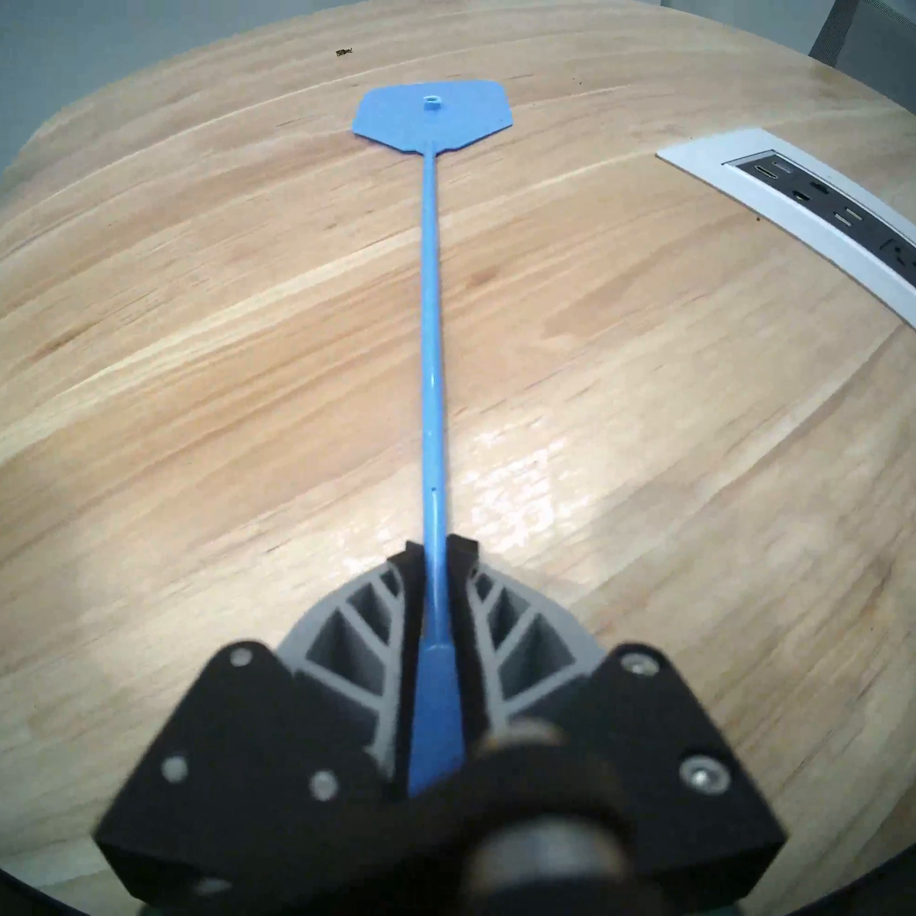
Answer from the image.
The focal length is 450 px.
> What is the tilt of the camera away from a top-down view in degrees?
31°.
